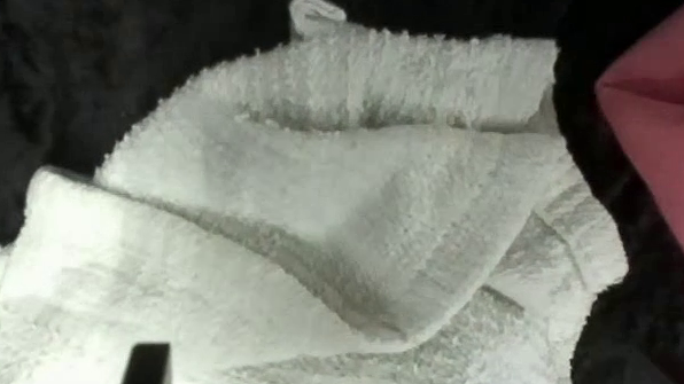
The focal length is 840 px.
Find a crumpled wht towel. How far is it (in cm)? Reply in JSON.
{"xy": [306, 287], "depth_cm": 20.9}
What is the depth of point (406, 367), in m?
0.21
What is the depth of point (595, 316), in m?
0.28
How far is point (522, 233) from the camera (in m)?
0.21
